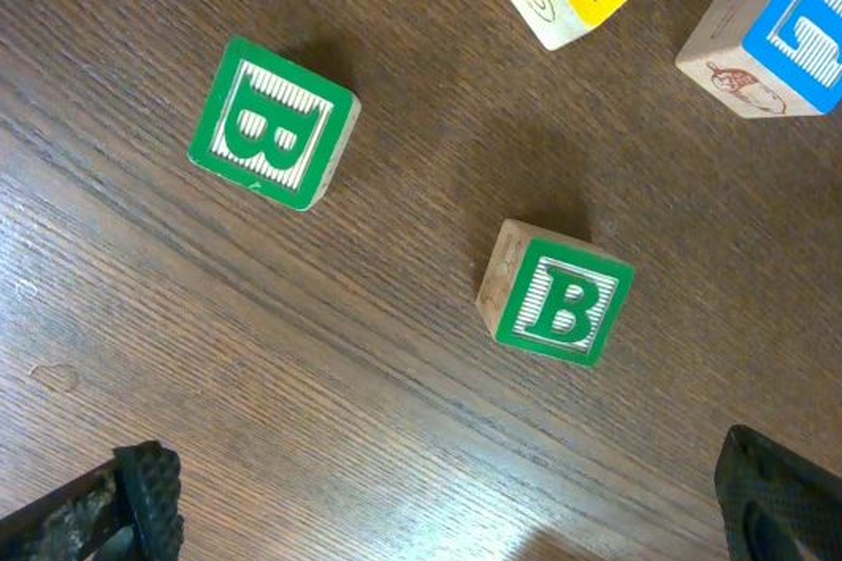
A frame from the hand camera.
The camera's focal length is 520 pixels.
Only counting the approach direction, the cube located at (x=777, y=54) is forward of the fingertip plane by 0.062 meters.
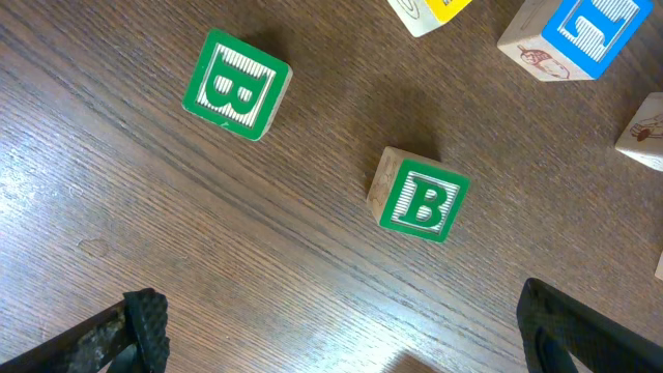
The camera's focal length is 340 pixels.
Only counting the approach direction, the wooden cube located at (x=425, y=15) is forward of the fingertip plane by 0.071 meters.
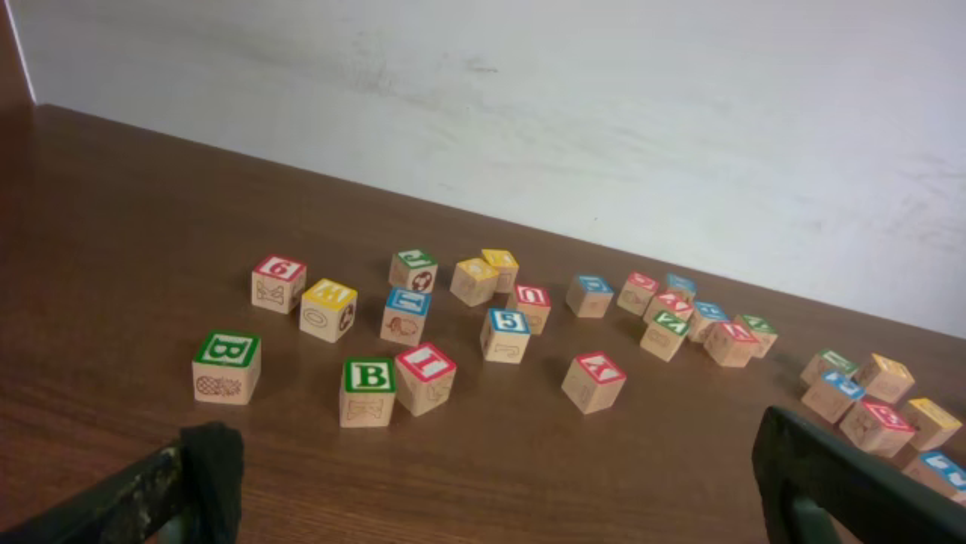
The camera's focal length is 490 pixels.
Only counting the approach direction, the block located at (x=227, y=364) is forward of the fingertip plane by 0.155 meters.
